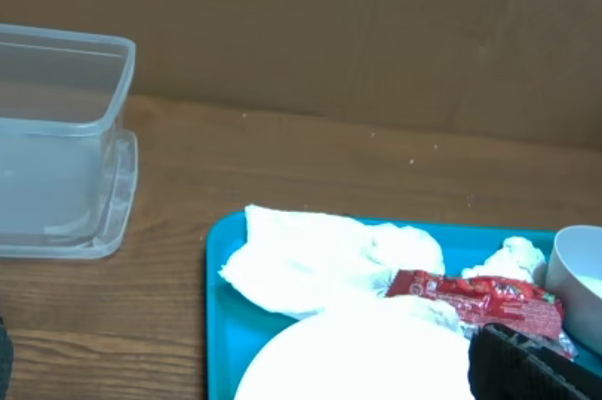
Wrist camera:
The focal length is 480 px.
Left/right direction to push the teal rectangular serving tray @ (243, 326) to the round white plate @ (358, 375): right.
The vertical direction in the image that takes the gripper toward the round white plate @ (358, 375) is down.
